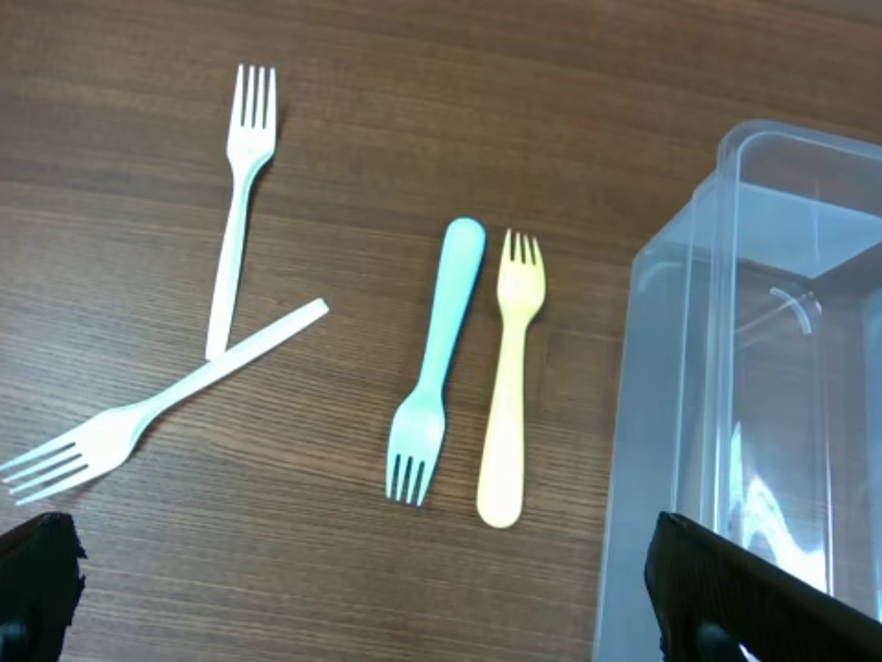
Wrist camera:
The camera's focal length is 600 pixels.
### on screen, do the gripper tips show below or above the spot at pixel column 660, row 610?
Above.

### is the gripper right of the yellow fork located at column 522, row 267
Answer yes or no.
No.

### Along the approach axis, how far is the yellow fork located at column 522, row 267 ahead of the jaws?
23.6 centimeters.

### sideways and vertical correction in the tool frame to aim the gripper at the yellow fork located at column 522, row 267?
Right by 8.5 centimeters, down by 3.9 centimeters.

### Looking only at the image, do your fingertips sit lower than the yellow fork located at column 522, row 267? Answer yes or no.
Yes.

